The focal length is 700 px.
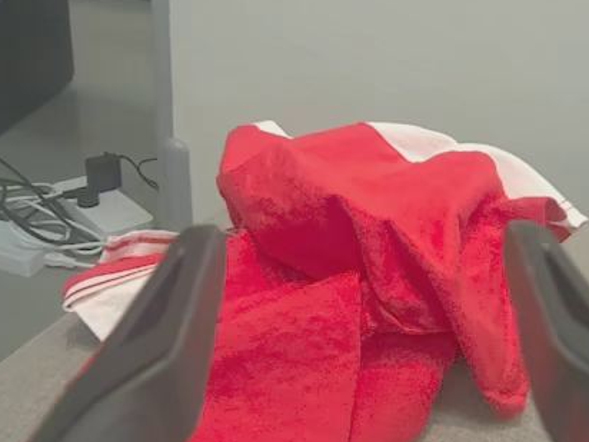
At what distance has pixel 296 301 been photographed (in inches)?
10.86

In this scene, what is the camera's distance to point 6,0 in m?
1.564

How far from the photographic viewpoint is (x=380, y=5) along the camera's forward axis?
761 mm

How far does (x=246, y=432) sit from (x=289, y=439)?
0.051 feet

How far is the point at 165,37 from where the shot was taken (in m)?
0.896

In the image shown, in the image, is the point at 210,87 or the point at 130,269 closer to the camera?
the point at 130,269

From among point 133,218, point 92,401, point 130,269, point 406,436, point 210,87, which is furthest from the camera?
point 133,218

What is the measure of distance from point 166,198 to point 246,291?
2.330 feet

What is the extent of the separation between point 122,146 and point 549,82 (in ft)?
3.647

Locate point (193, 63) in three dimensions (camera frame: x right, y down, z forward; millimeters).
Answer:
(-125, -197, 895)

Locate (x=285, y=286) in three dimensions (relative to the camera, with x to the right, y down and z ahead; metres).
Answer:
(-0.004, 0.028, 0.306)

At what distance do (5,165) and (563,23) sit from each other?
1183mm

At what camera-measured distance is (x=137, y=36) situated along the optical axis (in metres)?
2.475

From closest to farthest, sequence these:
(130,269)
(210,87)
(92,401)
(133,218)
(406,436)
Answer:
(92,401) → (406,436) → (130,269) → (210,87) → (133,218)

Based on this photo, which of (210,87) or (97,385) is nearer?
(97,385)

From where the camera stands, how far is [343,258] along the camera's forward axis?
0.284 m

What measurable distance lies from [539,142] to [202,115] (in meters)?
0.427

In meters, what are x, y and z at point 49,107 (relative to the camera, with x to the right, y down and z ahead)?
(-0.609, -0.284, 1.828)

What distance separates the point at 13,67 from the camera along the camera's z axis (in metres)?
1.651

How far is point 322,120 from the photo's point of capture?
847mm

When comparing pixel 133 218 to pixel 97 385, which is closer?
pixel 97 385

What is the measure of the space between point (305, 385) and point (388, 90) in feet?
1.910

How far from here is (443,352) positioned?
0.952 ft
